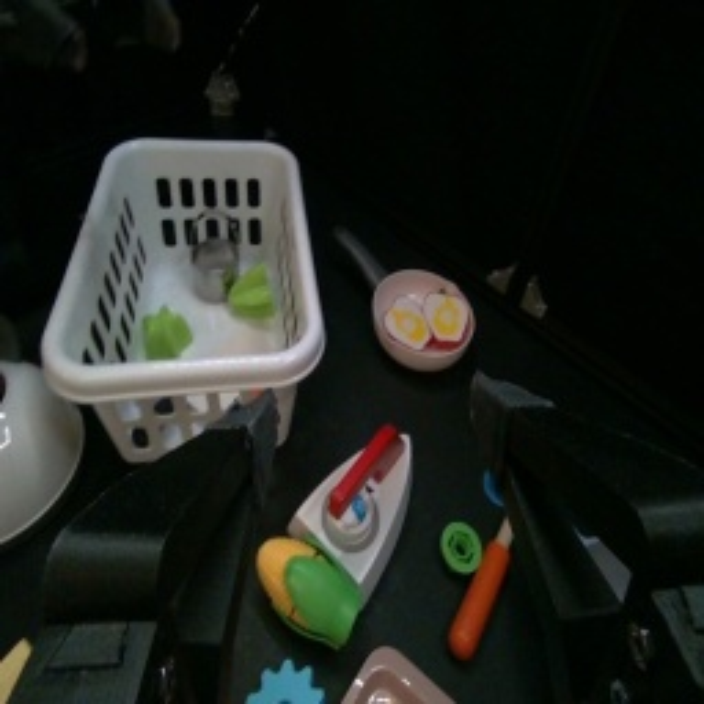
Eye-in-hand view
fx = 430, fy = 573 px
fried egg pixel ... x=422, y=314
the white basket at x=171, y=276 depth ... 53.3 cm
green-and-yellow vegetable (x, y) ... x=320, y=587
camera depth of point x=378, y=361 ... 48.9 cm
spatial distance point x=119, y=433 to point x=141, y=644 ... 29.8 cm
